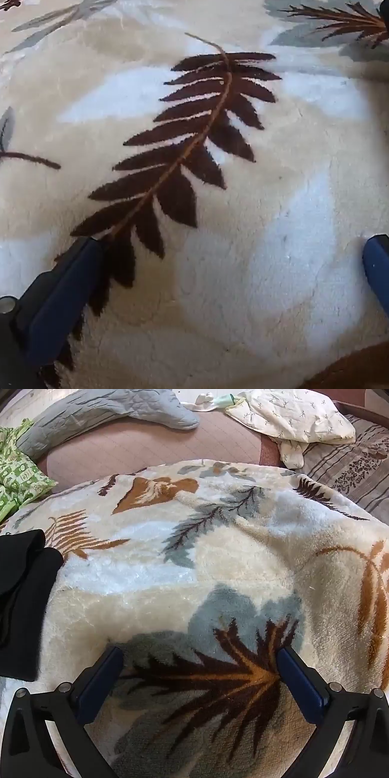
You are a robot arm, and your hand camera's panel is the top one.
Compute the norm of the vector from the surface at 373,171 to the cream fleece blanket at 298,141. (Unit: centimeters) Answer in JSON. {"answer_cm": 3.7}
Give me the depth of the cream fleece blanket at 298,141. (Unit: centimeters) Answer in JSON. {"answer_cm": 13.3}
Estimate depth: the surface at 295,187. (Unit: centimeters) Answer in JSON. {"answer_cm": 12.2}
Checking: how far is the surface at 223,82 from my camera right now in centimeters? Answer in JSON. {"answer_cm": 15.9}
